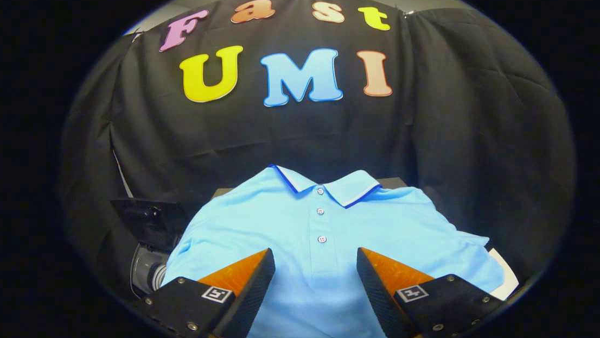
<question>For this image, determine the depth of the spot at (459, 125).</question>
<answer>48.9 cm</answer>
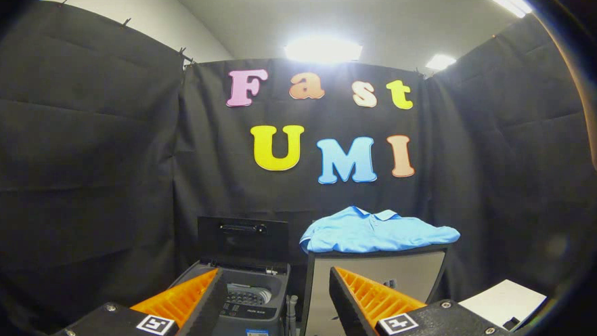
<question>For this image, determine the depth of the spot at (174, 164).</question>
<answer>114.1 cm</answer>
